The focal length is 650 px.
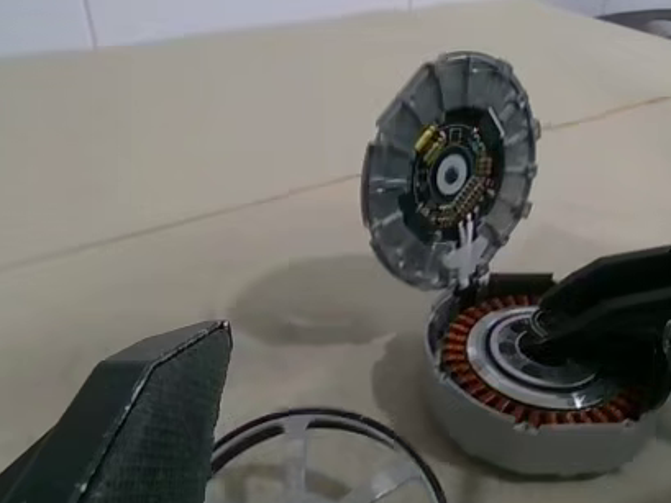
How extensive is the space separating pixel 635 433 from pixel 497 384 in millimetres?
47

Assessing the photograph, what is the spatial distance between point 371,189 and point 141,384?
0.150 m

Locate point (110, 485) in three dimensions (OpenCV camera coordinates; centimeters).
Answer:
(-2.2, 2.3, 6.5)

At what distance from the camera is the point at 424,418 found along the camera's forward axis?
0.238 metres

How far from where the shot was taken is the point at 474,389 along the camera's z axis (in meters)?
0.216

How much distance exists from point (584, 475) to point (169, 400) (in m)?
0.181

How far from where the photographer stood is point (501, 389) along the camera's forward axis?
0.214 meters

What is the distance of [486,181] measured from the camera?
0.245 m

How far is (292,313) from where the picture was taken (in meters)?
0.293

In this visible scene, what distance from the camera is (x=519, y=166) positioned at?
0.250 m

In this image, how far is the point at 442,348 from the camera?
0.774 ft

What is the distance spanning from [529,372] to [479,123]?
9.1cm

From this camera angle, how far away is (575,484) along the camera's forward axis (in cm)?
21.1

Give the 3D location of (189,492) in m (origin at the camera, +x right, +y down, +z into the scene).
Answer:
(-0.019, 0.032, 0.086)

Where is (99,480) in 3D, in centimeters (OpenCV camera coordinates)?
(-2.2, 2.2, 6.3)

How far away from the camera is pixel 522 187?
0.834ft

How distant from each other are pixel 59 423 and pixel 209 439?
0.098 ft
